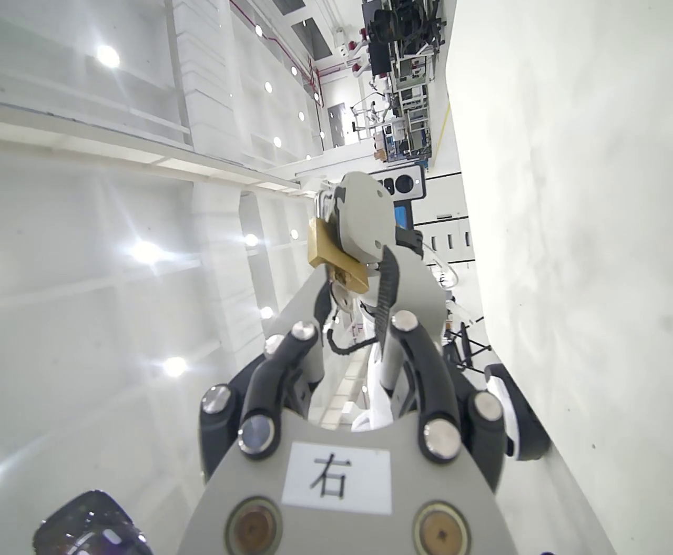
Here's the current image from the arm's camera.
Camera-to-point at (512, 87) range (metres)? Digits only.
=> 0.24
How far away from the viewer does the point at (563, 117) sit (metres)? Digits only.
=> 0.17
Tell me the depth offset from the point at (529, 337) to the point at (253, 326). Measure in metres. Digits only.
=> 4.07
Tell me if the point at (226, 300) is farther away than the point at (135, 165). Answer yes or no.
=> Yes.
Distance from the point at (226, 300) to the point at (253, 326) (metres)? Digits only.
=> 0.75
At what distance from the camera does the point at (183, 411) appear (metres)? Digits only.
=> 3.03
